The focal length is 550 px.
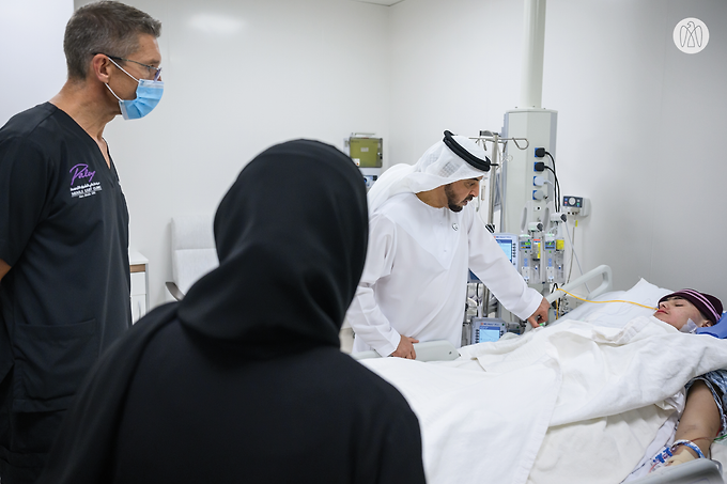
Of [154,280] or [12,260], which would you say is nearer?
[12,260]

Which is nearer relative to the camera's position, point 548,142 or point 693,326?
point 693,326

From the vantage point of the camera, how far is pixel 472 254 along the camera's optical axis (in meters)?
2.67

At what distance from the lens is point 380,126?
604 centimetres

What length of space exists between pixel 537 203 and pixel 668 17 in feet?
4.40

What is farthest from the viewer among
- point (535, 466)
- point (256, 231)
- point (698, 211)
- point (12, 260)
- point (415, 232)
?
point (698, 211)

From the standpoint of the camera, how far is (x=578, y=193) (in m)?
3.89

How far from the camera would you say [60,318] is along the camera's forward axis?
1443 millimetres

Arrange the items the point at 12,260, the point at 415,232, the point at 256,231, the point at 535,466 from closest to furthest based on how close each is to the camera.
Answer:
the point at 256,231 → the point at 12,260 → the point at 535,466 → the point at 415,232

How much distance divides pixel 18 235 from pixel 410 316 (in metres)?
1.55

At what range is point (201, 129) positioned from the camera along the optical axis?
5.07 metres

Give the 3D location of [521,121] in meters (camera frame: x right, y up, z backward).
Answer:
(0.99, 0.76, -3.44)

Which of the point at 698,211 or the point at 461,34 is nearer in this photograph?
the point at 698,211

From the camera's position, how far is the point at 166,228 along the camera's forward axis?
198 inches

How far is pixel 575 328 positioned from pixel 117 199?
6.35 ft

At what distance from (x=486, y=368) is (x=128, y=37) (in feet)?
5.67

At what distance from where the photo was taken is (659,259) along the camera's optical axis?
11.3ft

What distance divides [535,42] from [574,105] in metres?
0.62

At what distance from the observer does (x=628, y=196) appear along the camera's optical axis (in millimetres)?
3586

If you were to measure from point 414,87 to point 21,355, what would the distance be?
4.81m

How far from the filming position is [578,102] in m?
3.84

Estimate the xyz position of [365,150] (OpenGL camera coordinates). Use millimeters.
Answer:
(17, 979, -5812)

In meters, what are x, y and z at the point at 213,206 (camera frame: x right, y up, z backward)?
(-1.44, 0.34, -5.23)
